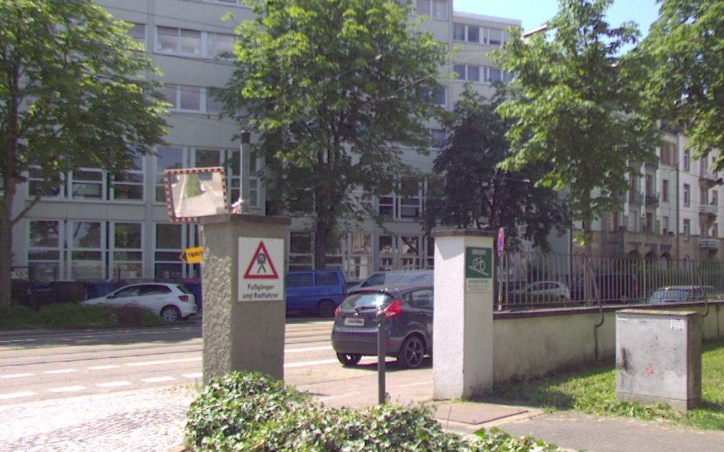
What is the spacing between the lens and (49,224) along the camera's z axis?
37116mm

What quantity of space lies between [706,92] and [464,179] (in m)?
12.7

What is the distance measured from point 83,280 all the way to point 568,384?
1274 inches

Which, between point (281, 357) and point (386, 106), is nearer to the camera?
point (281, 357)

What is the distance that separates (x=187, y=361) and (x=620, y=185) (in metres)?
11.1

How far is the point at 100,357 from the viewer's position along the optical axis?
15699mm

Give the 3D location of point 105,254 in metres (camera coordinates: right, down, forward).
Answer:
(-12.11, 1.37, 37.71)

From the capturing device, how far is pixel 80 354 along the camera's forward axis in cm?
1644

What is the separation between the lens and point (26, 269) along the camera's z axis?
36.7 meters

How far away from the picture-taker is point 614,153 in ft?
61.3

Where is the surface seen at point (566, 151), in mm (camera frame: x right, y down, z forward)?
(5137, -1826, 18844)

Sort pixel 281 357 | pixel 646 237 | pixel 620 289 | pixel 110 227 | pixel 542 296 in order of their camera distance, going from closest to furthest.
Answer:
pixel 281 357, pixel 542 296, pixel 620 289, pixel 110 227, pixel 646 237

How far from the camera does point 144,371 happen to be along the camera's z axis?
13415mm

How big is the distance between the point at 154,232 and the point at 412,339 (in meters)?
27.8

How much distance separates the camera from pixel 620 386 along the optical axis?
28.4ft

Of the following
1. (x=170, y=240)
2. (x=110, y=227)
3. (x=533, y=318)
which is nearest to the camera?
(x=533, y=318)

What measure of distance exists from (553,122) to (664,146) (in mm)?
3006

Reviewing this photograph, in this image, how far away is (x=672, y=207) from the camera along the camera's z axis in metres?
72.4

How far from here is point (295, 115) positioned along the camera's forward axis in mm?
29997

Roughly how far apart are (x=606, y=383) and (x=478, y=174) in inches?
1241

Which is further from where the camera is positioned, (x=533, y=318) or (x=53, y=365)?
(x=53, y=365)

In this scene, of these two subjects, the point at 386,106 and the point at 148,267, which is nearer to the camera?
the point at 386,106

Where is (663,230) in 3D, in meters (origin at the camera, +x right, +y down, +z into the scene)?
(28.85, 0.34, 70.96)
